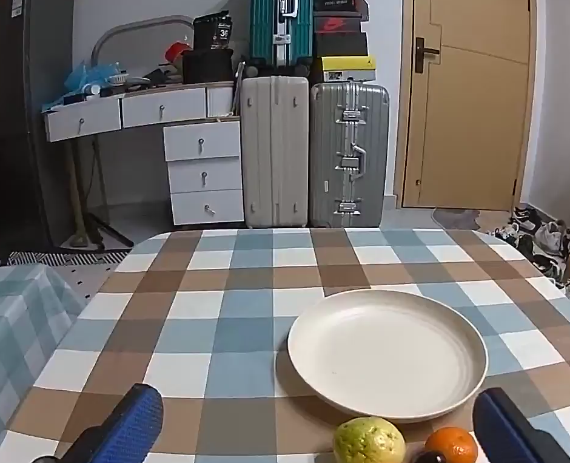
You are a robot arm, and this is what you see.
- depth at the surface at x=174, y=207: 193.5 centimetres
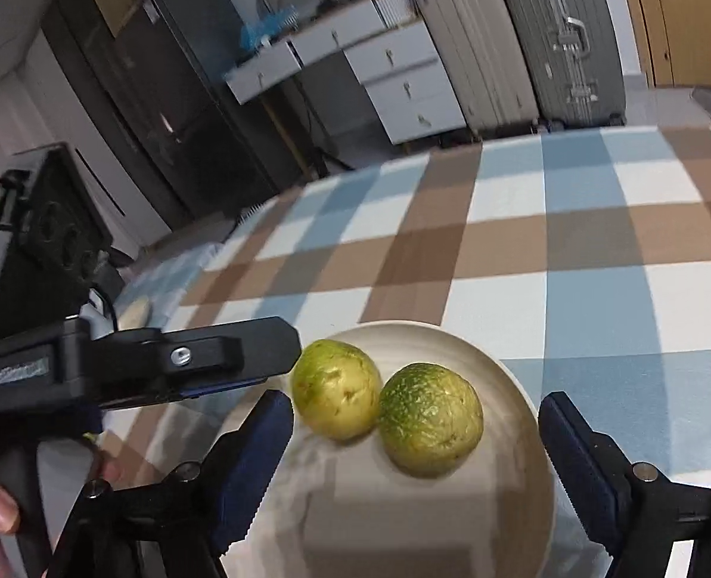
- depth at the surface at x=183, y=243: 275.4 centimetres
